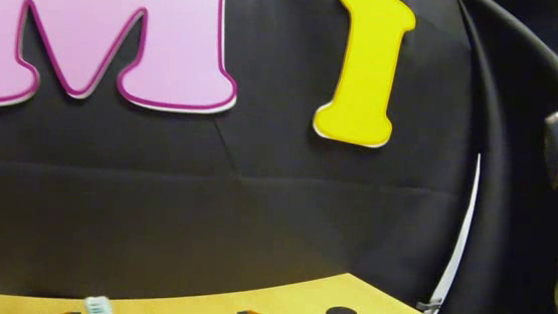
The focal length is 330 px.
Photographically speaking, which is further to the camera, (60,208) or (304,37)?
(304,37)

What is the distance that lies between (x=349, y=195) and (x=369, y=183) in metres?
0.051

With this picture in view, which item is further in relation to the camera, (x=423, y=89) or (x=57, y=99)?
(x=423, y=89)

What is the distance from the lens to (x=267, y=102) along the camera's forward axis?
1.441ft

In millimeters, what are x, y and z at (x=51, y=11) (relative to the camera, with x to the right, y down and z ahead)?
(-241, -204, 271)

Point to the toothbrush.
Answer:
[99,312]

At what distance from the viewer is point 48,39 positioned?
10.91 inches

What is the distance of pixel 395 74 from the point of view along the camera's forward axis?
0.554 m

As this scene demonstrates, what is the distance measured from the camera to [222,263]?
1.504 feet

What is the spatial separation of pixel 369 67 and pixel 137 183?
1.379ft

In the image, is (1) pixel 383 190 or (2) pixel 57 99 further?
(1) pixel 383 190

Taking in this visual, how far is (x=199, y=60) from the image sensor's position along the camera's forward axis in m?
0.379

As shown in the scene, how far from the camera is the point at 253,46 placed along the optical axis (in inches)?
16.27

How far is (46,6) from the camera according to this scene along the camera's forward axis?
0.266m

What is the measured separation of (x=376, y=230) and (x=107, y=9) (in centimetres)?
60.5

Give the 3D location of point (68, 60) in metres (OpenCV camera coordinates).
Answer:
(-0.228, -0.133, 0.296)

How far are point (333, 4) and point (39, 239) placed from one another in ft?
1.933

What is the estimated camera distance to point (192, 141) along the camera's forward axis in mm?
399
